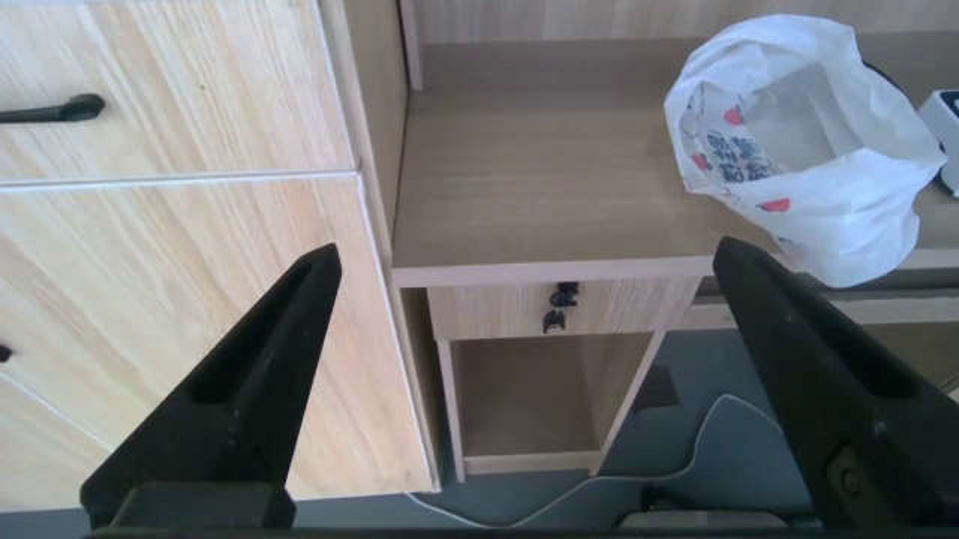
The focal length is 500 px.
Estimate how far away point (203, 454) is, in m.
0.08
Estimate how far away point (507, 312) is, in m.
0.57
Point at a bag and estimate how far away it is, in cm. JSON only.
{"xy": [803, 141], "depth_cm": 60.9}
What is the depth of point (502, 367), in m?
1.09
